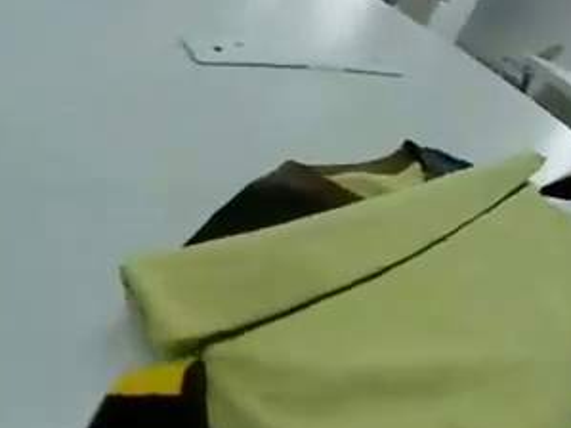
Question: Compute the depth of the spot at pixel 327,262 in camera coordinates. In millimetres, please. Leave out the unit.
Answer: 193

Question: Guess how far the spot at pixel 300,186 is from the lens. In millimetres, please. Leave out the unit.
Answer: 234

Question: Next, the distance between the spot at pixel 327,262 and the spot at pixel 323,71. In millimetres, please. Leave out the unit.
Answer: 282

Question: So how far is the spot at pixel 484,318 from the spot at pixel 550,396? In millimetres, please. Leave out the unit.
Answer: 60

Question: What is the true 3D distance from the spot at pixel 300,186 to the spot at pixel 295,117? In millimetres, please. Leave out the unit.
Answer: 101

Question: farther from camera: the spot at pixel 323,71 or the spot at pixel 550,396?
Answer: spot at pixel 323,71

